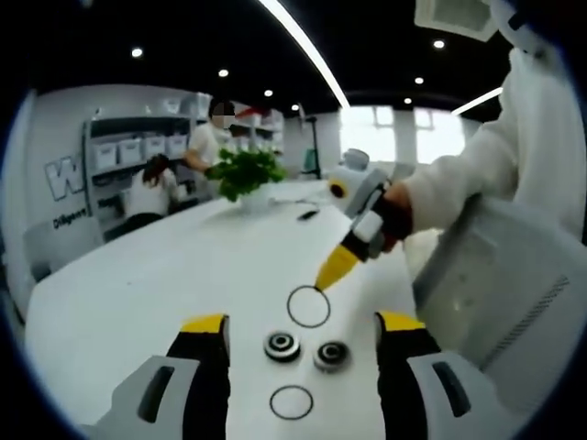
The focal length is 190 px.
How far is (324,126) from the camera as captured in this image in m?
4.961

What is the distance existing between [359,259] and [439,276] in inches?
7.63

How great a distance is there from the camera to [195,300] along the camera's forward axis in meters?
0.303

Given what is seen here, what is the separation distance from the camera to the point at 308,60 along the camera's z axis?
9.009 feet

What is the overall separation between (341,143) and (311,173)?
3378 millimetres

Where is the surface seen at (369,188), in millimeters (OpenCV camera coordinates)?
(88, -46, 229)

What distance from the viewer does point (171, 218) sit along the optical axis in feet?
3.068

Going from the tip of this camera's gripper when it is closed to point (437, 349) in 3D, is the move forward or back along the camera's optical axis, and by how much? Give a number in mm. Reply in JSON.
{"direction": "back", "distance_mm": 60}

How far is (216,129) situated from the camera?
1.433m

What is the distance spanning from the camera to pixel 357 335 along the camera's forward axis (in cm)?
22.0

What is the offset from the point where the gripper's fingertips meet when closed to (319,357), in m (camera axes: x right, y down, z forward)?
(0.020, 0.084, 0.061)

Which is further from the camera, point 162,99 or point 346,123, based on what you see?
point 346,123

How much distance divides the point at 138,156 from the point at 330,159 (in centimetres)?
461.2

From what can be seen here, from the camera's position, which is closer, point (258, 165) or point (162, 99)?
point (258, 165)

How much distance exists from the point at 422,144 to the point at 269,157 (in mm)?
4996

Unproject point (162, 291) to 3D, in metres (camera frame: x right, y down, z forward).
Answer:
(-0.281, 0.138, 0.318)

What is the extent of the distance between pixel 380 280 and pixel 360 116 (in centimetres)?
537.8

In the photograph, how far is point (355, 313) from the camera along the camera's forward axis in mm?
261

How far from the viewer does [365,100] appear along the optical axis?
4.300 m

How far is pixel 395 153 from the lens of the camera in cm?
440.2

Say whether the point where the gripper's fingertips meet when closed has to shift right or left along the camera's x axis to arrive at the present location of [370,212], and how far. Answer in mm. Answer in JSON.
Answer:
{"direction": "right", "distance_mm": 73}

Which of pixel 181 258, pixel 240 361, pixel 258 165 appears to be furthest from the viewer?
pixel 258 165

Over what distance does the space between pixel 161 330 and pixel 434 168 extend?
48.4 cm

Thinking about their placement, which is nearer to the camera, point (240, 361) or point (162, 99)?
point (240, 361)

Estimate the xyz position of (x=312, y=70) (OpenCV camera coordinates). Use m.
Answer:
(0.293, -3.253, 3.135)

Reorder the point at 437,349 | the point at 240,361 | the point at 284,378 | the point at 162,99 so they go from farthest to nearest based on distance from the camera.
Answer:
the point at 162,99
the point at 240,361
the point at 284,378
the point at 437,349

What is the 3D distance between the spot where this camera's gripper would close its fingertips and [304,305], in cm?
18.7
